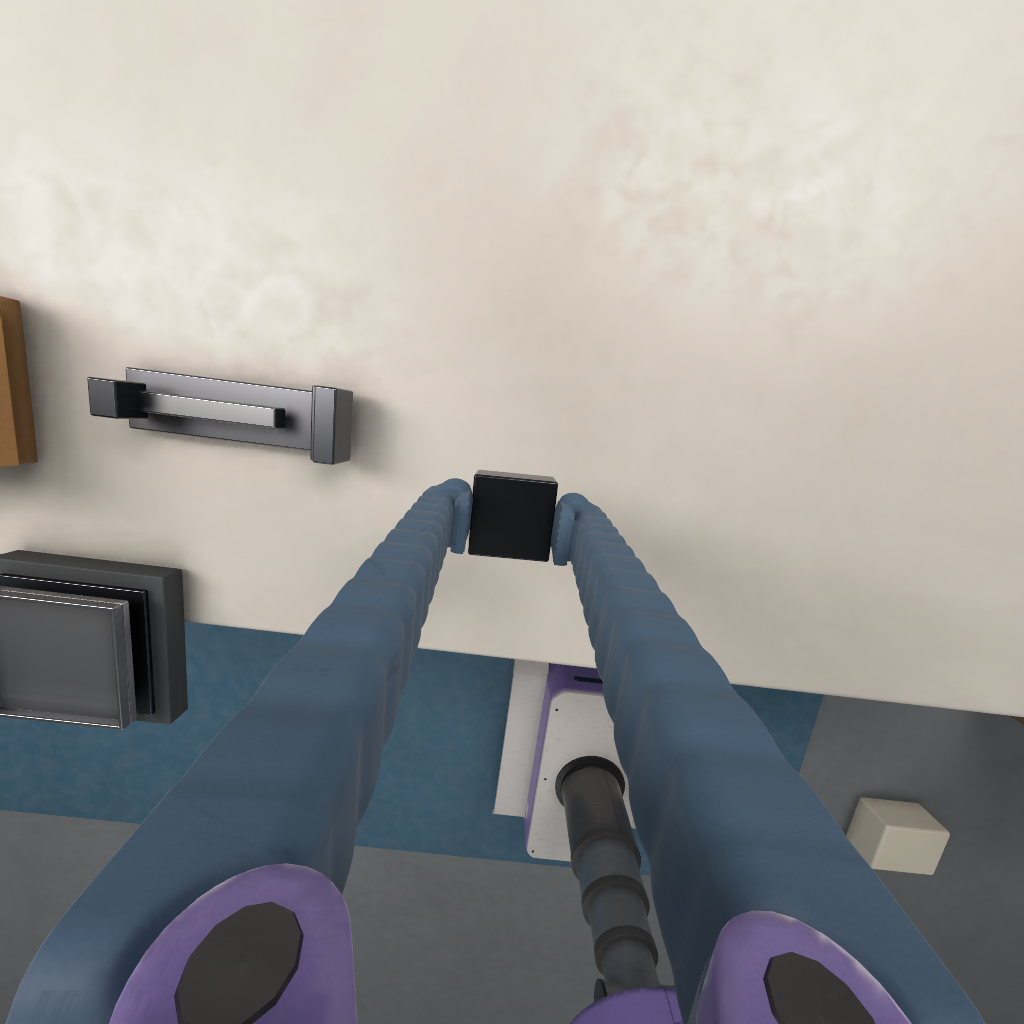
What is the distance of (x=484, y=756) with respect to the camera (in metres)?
1.452

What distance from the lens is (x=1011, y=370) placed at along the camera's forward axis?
0.428 m

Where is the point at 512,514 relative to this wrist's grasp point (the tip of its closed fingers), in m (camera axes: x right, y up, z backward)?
(0.000, 0.004, 0.002)

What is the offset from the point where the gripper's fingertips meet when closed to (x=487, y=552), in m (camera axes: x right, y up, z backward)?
(-0.018, -0.024, -0.004)

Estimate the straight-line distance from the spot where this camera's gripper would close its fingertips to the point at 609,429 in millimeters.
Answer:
194

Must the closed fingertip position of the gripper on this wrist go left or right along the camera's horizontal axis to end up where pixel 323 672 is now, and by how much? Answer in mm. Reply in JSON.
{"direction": "left", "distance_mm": 38}

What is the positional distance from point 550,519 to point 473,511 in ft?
0.182

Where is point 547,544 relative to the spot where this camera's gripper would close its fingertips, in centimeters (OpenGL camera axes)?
(2.6, -1.8, -0.3)

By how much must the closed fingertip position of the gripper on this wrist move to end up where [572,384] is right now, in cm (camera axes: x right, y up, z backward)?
(6.2, 13.7, -12.8)

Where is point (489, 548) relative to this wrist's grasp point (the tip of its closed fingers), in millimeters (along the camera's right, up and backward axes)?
(-17, -21, -3)

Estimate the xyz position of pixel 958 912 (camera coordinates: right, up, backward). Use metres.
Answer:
(1.709, -1.533, -1.610)

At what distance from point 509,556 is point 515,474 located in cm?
6.1

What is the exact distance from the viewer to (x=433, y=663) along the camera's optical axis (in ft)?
4.518

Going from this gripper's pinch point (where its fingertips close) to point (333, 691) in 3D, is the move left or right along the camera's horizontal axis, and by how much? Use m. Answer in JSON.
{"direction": "left", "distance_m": 0.034}

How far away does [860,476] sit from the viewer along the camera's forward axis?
17.75 inches

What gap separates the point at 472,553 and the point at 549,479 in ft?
0.255

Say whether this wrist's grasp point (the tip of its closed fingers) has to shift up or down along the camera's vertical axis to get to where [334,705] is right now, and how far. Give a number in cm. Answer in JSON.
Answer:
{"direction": "down", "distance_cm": 2.9}

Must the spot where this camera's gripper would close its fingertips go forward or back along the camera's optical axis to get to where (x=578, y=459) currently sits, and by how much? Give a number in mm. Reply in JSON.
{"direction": "forward", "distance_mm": 144}

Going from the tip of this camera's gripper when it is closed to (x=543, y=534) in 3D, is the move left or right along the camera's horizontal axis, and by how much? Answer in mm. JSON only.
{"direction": "right", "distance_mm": 23}

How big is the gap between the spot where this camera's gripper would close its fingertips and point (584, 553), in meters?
0.094
